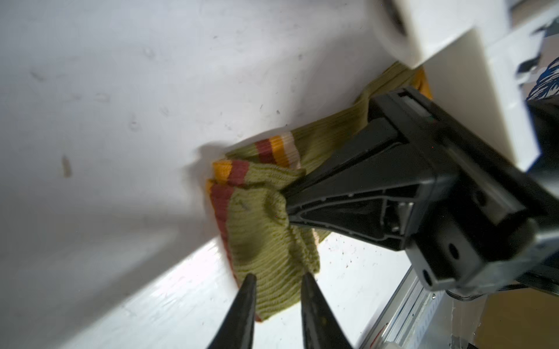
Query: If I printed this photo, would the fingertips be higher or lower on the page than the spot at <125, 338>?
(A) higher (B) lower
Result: (A) higher
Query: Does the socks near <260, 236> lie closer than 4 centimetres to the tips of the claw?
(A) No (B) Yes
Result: (B) Yes
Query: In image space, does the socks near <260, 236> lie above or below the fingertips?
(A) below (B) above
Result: (B) above
